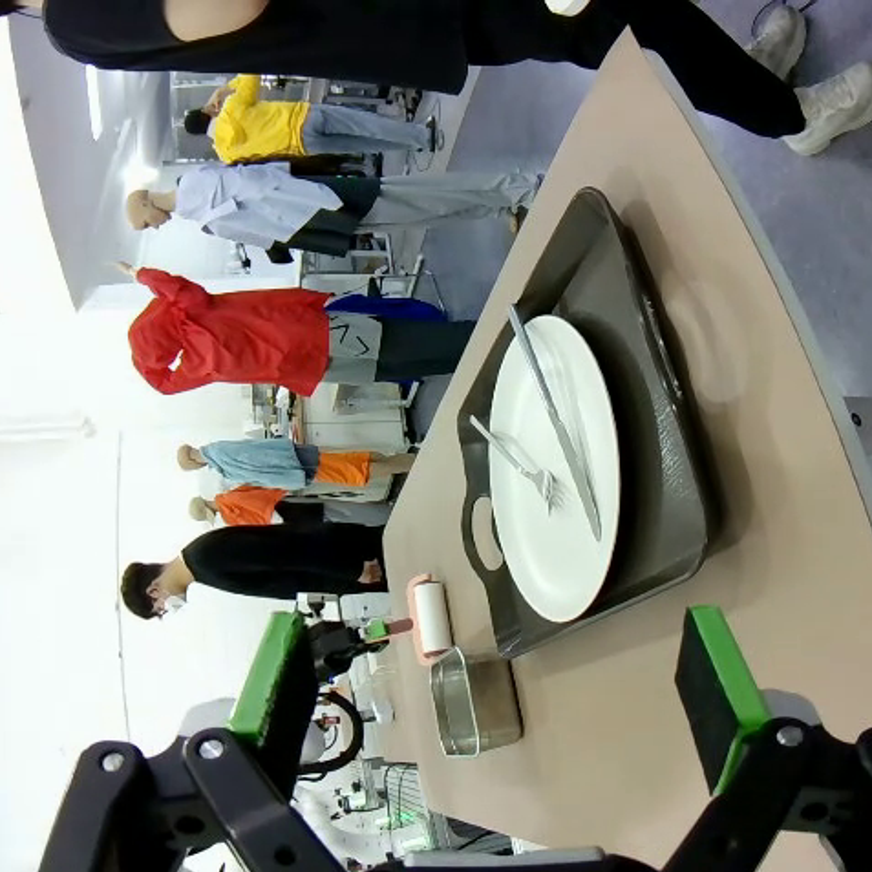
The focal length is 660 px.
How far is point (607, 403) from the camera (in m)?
0.461
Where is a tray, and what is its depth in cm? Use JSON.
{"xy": [673, 496], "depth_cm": 41.9}
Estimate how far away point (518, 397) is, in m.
0.619
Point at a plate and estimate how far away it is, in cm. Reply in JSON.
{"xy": [545, 569], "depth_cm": 58.2}
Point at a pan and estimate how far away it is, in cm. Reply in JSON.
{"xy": [476, 706], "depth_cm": 67.6}
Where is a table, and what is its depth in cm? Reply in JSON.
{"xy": [801, 531], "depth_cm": 32.1}
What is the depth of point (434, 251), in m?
4.122
